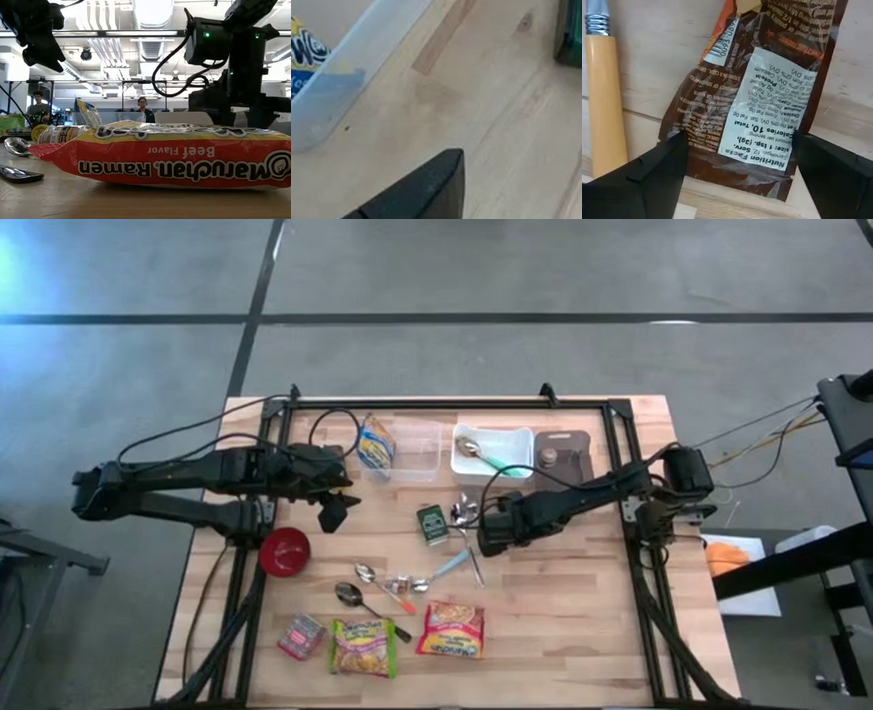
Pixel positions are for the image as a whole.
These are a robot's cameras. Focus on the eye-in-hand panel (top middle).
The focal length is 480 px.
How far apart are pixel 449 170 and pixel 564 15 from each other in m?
0.23

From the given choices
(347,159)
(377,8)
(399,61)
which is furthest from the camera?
(399,61)

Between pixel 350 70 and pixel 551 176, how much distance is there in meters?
0.13

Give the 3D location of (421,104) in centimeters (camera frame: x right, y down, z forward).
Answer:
(-0.8, -0.3, 29.5)

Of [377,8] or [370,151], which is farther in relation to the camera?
[370,151]

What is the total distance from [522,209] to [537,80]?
0.08 m

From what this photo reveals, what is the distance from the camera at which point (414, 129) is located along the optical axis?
289 millimetres

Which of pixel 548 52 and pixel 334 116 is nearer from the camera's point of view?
pixel 334 116

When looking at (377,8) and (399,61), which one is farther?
(399,61)

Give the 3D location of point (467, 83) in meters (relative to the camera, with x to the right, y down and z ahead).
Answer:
(0.020, -0.016, 0.300)

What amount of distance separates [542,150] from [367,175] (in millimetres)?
103

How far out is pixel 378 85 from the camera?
298 millimetres

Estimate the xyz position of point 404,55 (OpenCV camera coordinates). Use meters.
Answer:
(-0.019, -0.034, 0.305)

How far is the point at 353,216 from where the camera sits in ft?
0.25

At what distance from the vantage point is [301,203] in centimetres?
27.4

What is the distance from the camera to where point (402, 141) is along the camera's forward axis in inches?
11.30

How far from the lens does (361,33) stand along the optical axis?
0.777 ft

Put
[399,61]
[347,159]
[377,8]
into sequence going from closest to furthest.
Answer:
1. [377,8]
2. [347,159]
3. [399,61]

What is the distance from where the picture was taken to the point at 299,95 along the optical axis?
0.20m

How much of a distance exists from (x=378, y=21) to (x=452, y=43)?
0.220 feet

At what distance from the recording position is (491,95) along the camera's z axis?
0.977 ft

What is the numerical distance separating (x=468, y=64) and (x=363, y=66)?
6.4 cm

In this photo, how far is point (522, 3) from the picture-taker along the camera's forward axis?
0.32 metres
